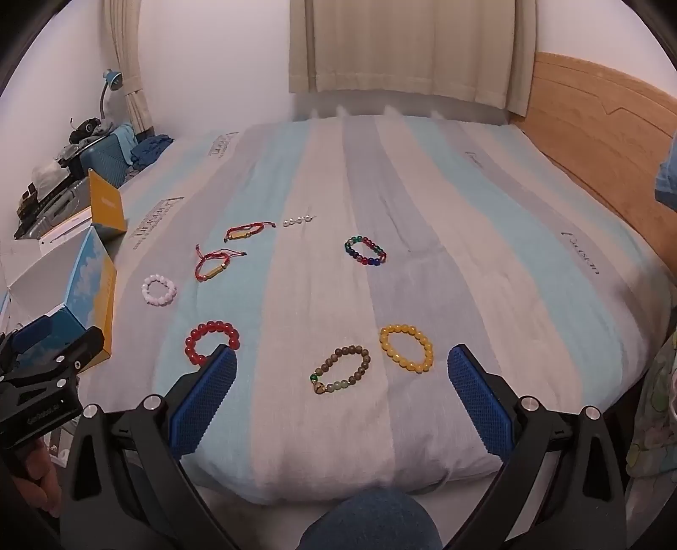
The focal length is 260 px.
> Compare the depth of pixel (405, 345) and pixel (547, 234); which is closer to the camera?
pixel (405, 345)
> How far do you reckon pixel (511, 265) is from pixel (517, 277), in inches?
1.2
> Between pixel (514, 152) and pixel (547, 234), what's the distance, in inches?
27.6
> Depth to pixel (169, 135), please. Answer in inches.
41.5
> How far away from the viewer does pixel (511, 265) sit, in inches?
15.3
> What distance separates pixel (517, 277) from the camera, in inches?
14.5
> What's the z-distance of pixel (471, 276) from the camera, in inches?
14.7
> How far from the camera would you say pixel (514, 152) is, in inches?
35.1
